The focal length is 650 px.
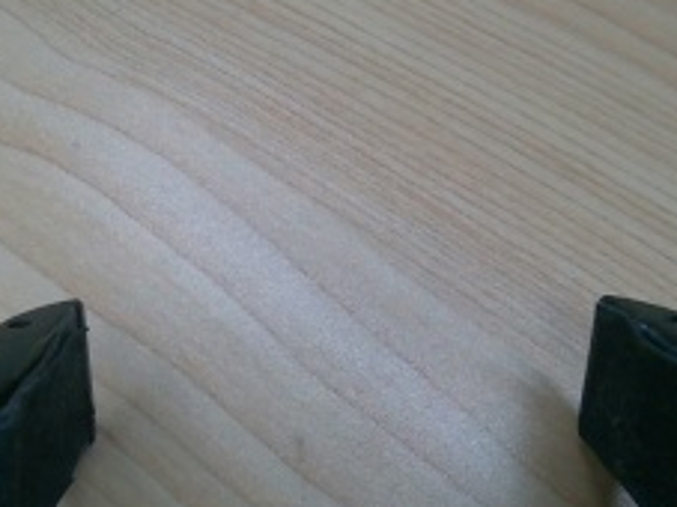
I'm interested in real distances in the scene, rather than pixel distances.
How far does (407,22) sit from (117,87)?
0.222 ft

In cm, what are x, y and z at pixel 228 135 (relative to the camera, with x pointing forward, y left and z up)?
(13.2, 2.3, 2.4)

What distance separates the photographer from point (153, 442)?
9.8 centimetres

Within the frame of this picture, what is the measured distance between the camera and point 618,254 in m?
0.12

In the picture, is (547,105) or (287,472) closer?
(287,472)

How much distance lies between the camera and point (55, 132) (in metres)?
0.13

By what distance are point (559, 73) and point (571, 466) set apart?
3.43 inches

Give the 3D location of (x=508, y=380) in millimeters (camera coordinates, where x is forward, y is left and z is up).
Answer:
(109, -28, -21)

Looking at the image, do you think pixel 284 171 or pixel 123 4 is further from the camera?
pixel 123 4

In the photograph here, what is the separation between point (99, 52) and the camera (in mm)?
143

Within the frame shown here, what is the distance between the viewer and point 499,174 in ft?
0.43

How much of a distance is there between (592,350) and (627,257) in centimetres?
4.2

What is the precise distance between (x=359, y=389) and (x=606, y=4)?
0.12m

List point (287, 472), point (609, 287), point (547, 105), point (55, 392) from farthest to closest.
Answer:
point (547, 105) > point (609, 287) > point (287, 472) > point (55, 392)

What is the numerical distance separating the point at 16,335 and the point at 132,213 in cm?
4.9

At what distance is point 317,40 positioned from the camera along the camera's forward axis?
0.490ft

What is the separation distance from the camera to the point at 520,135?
13.8cm

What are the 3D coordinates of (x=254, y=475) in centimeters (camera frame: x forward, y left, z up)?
(9.7, 1.3, -3.4)

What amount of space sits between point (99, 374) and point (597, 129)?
0.11 m

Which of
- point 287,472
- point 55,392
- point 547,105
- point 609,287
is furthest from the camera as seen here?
point 547,105

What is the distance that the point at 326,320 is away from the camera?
0.11 metres

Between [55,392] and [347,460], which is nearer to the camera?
[55,392]

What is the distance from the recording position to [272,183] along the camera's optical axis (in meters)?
0.13
